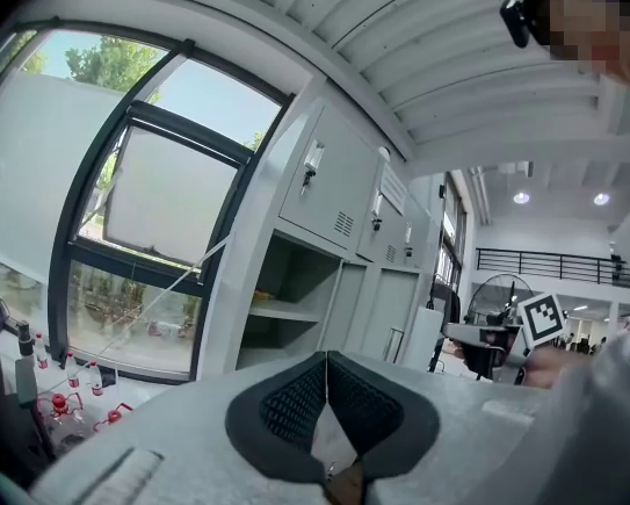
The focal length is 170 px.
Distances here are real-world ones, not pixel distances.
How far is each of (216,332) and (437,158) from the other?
2.121m

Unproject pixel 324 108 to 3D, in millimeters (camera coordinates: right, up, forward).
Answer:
(21, 473, 491)

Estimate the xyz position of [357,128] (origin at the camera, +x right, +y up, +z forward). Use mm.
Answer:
(329, 1022, 1254)

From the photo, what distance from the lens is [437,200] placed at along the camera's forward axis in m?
2.265

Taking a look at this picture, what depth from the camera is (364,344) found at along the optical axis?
413 mm

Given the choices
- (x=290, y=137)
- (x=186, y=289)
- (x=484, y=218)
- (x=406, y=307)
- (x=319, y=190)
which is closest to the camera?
(x=406, y=307)

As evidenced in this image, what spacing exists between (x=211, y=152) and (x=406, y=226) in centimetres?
122.2

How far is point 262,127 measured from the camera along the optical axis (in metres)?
1.116

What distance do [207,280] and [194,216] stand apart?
0.400 metres

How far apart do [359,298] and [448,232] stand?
452.8 cm

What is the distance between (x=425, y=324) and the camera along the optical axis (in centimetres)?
92.0

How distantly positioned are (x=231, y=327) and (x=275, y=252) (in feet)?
1.705

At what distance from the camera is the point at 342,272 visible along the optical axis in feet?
1.802

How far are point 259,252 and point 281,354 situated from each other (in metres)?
0.477

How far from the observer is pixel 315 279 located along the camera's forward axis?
2.163 ft

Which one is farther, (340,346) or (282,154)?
(282,154)

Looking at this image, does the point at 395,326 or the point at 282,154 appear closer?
the point at 395,326

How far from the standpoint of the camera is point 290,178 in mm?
442

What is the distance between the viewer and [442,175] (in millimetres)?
2450

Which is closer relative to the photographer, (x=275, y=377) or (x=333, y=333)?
(x=275, y=377)

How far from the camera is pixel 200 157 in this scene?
0.951 metres

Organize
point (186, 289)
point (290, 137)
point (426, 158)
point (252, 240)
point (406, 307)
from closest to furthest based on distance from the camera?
point (406, 307) < point (252, 240) < point (290, 137) < point (186, 289) < point (426, 158)

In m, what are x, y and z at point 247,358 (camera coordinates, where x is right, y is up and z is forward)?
(-0.250, -0.375, 0.552)
